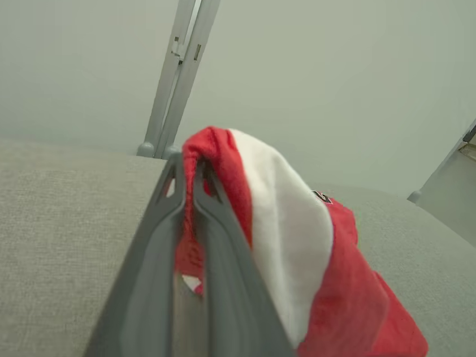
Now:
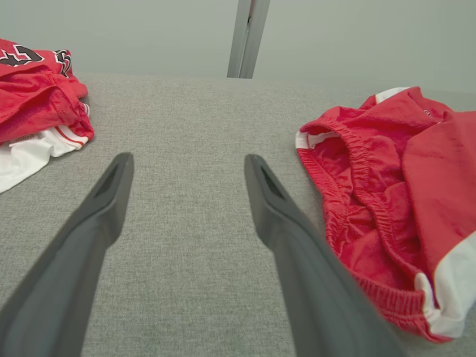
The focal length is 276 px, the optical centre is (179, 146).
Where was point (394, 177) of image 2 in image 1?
out of view
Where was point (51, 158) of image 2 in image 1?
out of view
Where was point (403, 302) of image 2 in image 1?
out of view
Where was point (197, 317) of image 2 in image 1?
out of view
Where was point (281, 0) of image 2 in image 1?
[210, 68]
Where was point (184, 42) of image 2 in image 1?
[97, 93]
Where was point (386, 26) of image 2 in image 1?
[310, 110]
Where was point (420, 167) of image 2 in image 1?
out of view
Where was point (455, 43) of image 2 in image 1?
[369, 133]
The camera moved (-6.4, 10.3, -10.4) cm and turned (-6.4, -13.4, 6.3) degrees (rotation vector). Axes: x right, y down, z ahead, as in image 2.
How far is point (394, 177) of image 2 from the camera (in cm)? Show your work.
Match in image 1: out of view, so can't triangulate
Estimated depth ~ 24.4 cm
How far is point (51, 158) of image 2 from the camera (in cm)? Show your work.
Match in image 1: out of view, so can't triangulate
Estimated depth ~ 26.4 cm
